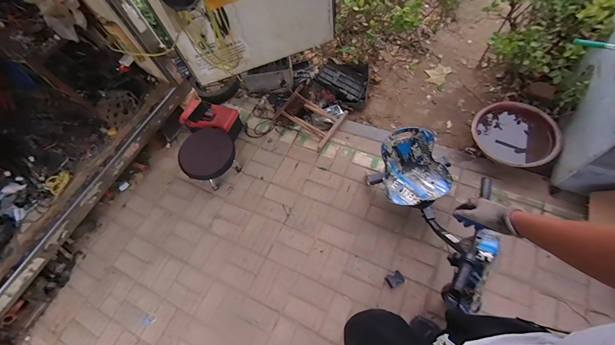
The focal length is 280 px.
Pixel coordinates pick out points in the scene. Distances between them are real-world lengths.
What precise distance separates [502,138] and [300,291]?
1570mm

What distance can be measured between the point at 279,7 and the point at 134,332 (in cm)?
173.5

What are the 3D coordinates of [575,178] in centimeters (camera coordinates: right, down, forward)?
(123.2, 2.6, 128.9)

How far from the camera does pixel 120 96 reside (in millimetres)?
1505

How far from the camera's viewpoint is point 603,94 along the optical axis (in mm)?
1165

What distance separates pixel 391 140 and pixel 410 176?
21.1cm

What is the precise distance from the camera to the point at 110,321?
138.6cm

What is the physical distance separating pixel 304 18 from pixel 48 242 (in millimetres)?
1693

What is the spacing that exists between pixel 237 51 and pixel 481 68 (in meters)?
1.47

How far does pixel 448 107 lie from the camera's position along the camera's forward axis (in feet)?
5.53

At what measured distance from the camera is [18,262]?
1287 millimetres

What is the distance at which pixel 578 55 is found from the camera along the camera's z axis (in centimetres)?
133.3

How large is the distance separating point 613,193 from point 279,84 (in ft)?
5.89

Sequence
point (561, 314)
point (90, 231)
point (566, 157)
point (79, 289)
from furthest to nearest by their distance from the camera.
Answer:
point (90, 231)
point (79, 289)
point (566, 157)
point (561, 314)

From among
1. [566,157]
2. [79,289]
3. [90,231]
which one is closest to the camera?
[566,157]

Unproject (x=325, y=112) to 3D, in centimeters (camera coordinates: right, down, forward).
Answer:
(11.6, -38.0, 175.7)

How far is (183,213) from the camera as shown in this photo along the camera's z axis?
5.171 ft

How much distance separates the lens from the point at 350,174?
1.58 m

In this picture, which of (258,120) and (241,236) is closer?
(241,236)

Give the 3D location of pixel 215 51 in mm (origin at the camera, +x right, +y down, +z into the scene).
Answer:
(-469, -621, 1433)

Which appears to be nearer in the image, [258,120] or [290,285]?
[290,285]

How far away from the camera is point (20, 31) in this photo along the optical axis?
4.129ft

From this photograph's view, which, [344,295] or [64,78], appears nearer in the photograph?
[344,295]
